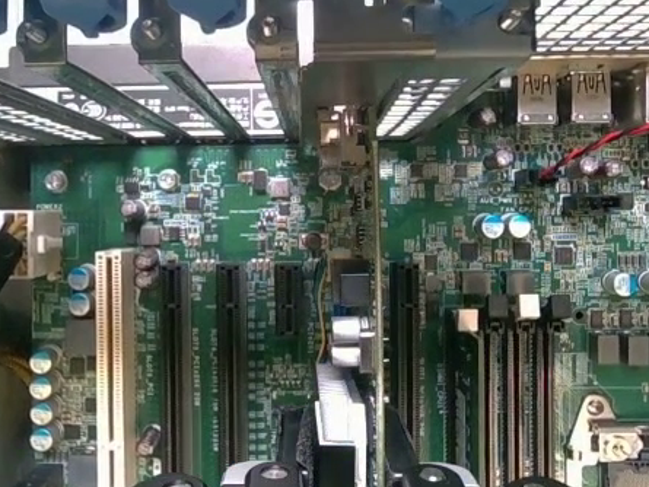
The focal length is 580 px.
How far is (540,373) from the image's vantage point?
209 millimetres

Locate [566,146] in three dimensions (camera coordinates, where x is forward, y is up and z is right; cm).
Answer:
(20.7, 3.5, 8.6)

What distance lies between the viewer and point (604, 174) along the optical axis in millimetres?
199

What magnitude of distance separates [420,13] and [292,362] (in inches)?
5.67

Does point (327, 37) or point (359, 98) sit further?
point (359, 98)

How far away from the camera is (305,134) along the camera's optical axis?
18.9cm

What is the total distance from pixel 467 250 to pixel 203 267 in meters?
0.10

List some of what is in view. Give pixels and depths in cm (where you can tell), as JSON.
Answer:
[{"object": "gpu", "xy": [343, 414]}, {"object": "motherboard", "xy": [239, 206], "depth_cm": 20.7}]

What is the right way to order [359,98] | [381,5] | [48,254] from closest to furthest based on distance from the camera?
1. [381,5]
2. [359,98]
3. [48,254]

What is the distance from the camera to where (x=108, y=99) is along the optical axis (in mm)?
133

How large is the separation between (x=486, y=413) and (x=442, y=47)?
14.9 centimetres

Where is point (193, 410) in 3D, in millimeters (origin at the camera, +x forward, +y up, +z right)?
(210, -61, -48)

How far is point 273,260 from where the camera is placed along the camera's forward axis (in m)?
0.21

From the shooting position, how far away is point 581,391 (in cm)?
21.2

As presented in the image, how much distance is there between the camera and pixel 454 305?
210 mm

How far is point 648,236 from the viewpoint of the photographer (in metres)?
0.21

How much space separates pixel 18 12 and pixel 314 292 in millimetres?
137

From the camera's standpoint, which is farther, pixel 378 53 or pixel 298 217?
pixel 298 217
